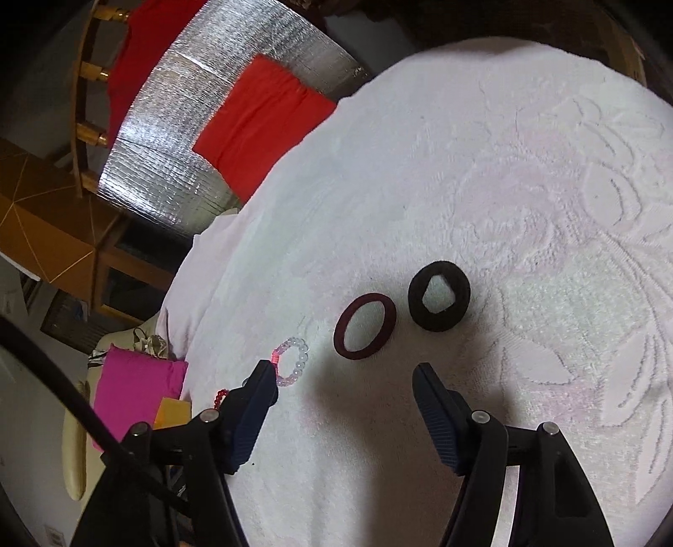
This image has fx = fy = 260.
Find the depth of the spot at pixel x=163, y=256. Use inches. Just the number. 35.2
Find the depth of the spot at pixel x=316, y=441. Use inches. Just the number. 7.4
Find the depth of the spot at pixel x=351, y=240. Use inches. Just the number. 9.6
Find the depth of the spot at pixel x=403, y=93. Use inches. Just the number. 11.7
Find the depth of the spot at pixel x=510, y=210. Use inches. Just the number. 5.6
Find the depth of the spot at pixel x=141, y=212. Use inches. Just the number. 31.9
